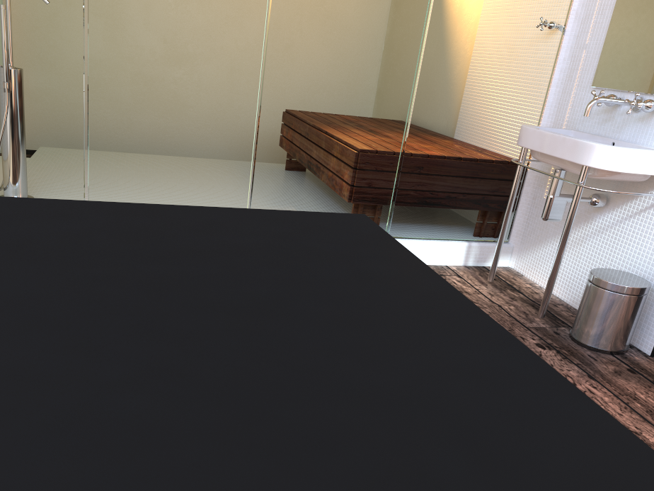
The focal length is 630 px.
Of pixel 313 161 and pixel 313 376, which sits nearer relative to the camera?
pixel 313 376

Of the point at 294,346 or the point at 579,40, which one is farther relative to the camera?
the point at 579,40

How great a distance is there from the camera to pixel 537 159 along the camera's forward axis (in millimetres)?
2668

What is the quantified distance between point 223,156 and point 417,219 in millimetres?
992

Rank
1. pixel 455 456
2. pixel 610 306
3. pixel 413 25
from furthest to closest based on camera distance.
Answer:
pixel 413 25 > pixel 610 306 > pixel 455 456

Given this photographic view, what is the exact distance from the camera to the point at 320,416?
30 cm

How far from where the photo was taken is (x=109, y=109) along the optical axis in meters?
2.53

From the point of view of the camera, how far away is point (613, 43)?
2646mm

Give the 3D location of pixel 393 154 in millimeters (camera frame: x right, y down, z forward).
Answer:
(307, -423, 2919)

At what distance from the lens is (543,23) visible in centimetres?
290

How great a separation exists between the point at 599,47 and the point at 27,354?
2.92 meters

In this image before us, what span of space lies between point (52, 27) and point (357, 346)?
243 cm

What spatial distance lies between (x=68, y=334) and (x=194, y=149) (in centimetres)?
241

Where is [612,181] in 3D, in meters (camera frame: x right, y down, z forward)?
(1.19, -0.27, 2.62)

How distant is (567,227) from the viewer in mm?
2388

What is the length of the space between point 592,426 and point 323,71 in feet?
8.32

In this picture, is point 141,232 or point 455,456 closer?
point 455,456

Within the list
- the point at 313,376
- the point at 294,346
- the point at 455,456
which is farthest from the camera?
the point at 294,346

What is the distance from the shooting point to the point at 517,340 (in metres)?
0.41

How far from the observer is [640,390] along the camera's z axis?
2093 millimetres

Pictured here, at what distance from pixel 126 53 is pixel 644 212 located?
6.94 feet

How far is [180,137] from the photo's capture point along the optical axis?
8.66ft

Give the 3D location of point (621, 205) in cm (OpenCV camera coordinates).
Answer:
(120, -16, 256)
